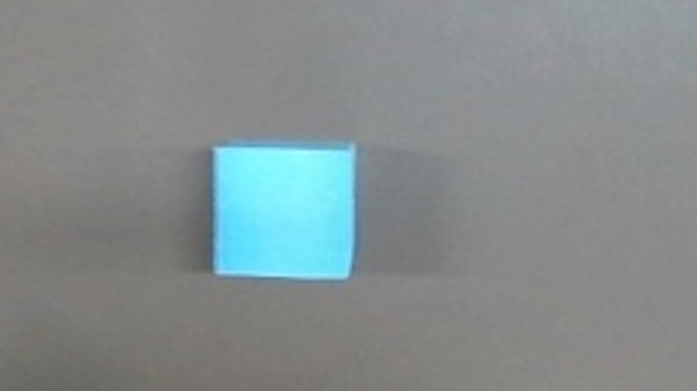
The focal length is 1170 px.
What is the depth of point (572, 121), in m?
0.580
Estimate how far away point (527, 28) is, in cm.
57.0
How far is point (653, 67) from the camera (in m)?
0.575
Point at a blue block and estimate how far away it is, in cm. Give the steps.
Position in the image: (286, 193)
Edge pixels: (214, 210), (353, 210)
Apparent size = 353 - 214 = 139 px
Real size ≈ 6.2 cm
Depth = focal length · real size / apparent size = 1170 · 6.2 / 139 = 52.2 cm
